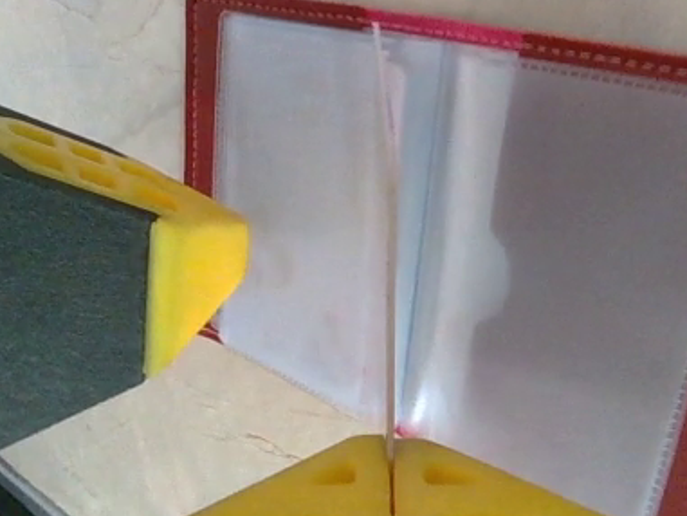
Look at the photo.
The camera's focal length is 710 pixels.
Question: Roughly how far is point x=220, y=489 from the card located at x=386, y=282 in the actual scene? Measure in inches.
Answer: about 4.8 inches

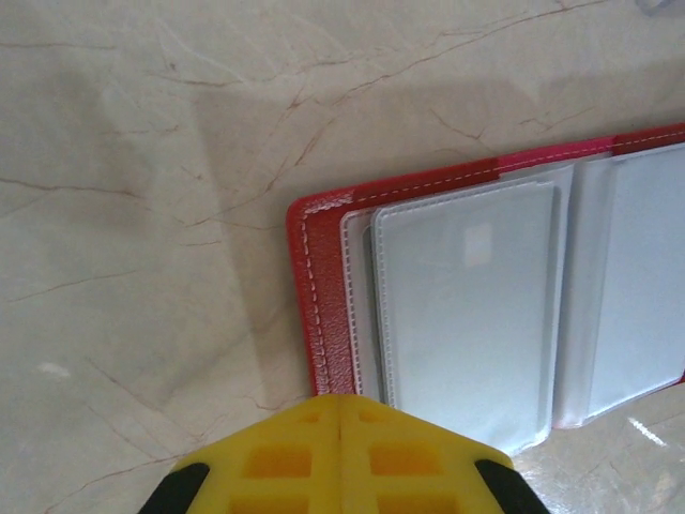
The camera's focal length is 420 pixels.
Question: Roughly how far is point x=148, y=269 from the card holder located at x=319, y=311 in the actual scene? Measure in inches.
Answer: about 1.5 inches

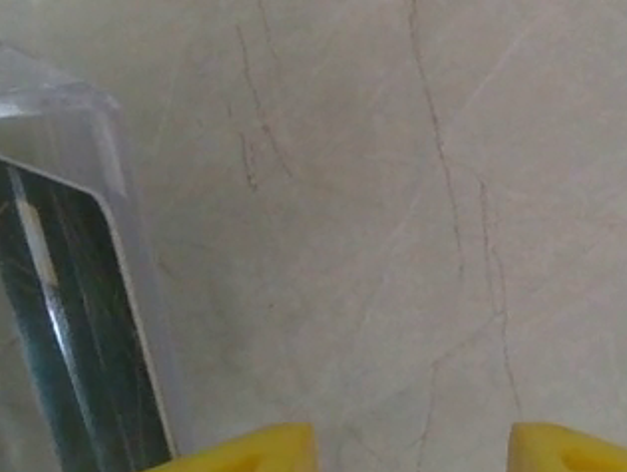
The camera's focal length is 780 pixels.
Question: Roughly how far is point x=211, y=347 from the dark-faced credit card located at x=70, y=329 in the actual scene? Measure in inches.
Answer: about 1.1 inches

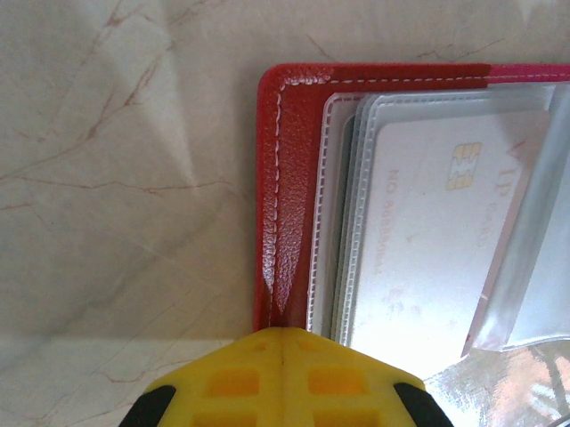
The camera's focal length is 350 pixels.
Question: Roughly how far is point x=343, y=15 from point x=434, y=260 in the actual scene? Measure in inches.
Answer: about 2.5 inches

